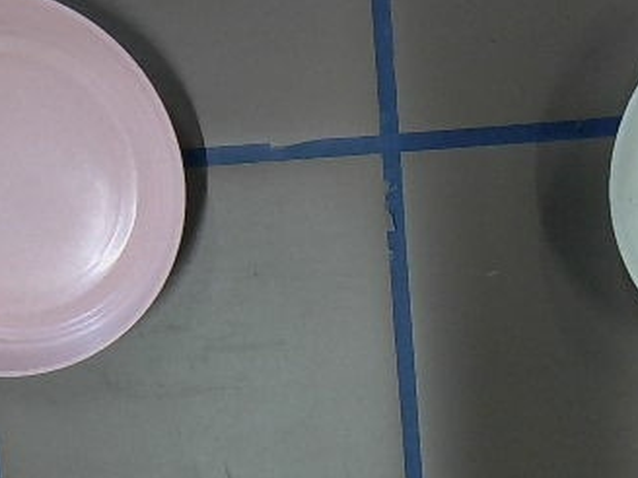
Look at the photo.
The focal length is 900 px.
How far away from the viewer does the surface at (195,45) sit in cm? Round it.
50 cm

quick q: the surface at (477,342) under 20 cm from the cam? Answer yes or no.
no

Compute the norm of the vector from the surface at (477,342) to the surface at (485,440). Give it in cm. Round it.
6 cm

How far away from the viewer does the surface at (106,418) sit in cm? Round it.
52 cm

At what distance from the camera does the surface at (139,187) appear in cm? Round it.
50 cm

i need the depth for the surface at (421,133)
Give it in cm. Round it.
49 cm

